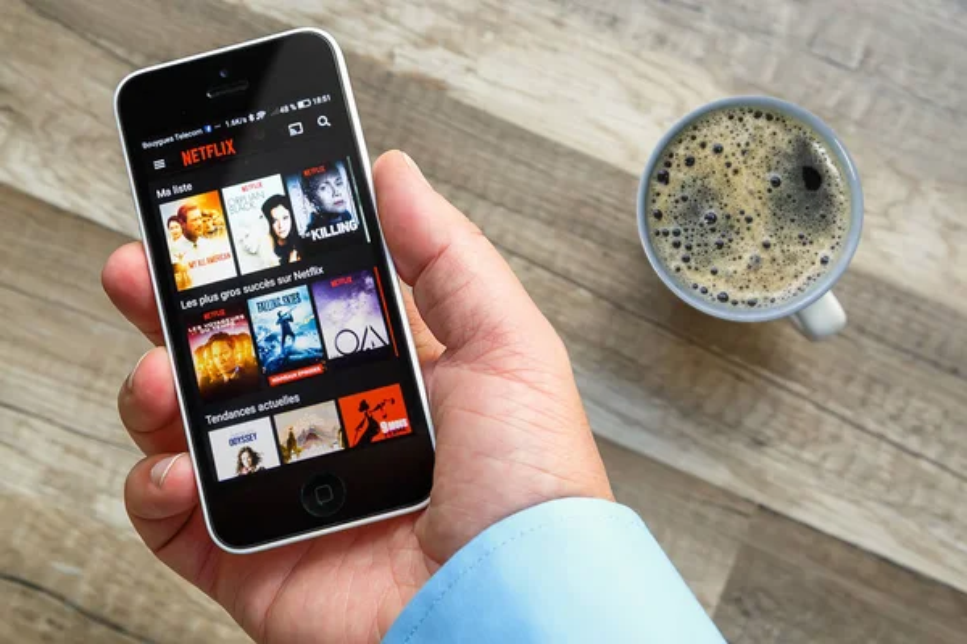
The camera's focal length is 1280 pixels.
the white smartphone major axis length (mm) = 135
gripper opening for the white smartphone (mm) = 63
